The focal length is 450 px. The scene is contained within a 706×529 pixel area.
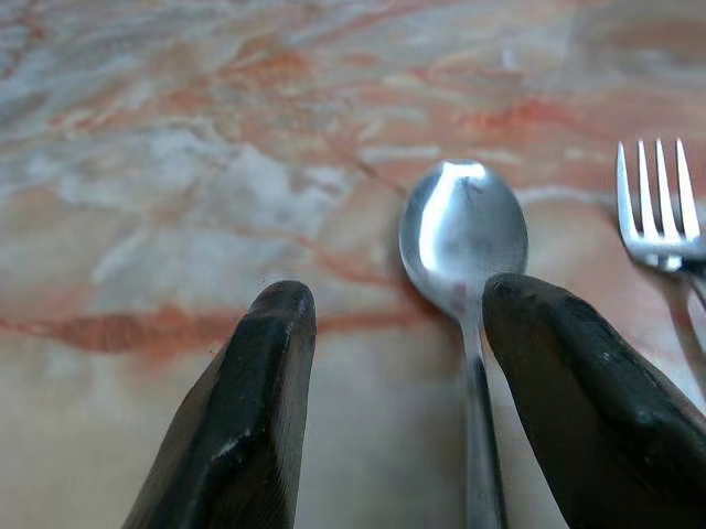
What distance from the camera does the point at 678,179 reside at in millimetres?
163

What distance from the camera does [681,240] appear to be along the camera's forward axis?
5.63 inches

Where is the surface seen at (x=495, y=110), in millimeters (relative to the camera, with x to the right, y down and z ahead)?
(77, -75, 225)

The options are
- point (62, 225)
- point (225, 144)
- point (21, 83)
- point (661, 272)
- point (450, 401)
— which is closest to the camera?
point (450, 401)

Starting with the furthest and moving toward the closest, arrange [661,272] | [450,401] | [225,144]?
1. [225,144]
2. [661,272]
3. [450,401]

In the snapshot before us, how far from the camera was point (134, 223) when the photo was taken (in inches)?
7.70

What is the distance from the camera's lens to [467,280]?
138 millimetres

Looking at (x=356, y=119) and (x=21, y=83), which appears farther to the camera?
(x=21, y=83)

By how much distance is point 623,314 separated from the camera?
12.9 centimetres

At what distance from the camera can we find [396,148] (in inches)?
8.32

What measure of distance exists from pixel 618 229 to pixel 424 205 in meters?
0.069

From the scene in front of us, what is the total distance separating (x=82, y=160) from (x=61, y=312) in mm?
119

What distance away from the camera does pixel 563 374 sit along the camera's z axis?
2.65 inches

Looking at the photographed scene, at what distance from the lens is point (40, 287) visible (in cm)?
17.4

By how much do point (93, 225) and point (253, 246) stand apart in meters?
0.081

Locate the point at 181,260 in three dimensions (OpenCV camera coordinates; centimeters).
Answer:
(-6.4, 0.1, 17.4)

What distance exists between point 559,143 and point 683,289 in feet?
0.290

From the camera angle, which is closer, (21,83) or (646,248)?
(646,248)

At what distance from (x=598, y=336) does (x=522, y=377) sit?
0.018 meters

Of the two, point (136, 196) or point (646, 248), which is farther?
point (136, 196)

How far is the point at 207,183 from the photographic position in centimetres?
21.1

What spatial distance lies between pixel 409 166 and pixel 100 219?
0.141 metres

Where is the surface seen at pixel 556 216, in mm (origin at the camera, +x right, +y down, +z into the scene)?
(78, -15, 162)
